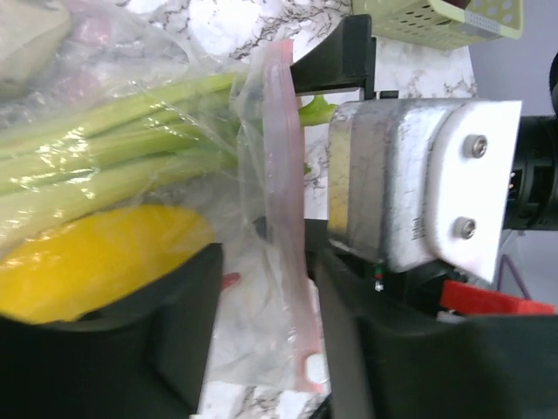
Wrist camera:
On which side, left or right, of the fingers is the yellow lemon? Left
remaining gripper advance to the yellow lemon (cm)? 2.1 cm
